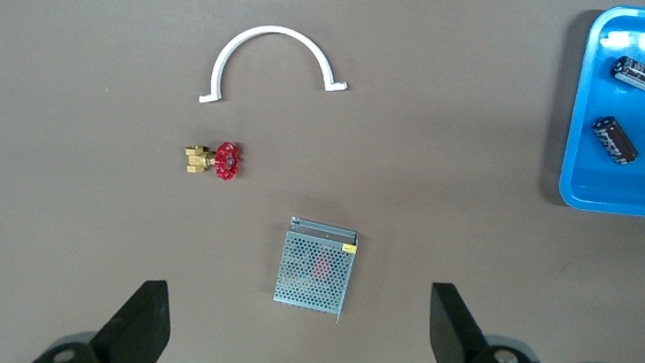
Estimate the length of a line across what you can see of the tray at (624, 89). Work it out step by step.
Actual size ≈ 26.7 cm
Edges: (624, 7), (624, 213)
Size in the image = 213 − 7 = 206 px
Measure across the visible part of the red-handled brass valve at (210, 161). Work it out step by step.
Actual size ≈ 7.5 cm
Edges: (188, 163), (242, 159)
Size in the image = √((242 − 188)² + (163 − 159)²) = 54 px
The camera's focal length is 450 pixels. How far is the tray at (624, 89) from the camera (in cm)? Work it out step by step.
Distance from the camera = focal length × actual size / size in the image = 450 × 26.7 / 206 = 58.3 cm
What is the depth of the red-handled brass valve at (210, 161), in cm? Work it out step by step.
Distance from the camera = focal length × actual size / size in the image = 450 × 7.5 / 54 = 62.5 cm
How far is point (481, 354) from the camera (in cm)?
10.9
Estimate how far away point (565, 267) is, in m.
0.640
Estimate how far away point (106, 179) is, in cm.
65.6
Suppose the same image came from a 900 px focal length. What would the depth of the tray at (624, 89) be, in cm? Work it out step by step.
Distance from the camera = focal length × actual size / size in the image = 900 × 26.7 / 206 = 116.7 cm
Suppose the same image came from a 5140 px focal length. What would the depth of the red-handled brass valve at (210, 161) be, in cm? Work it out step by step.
Distance from the camera = focal length × actual size / size in the image = 5140 × 7.5 / 54 = 713.9 cm
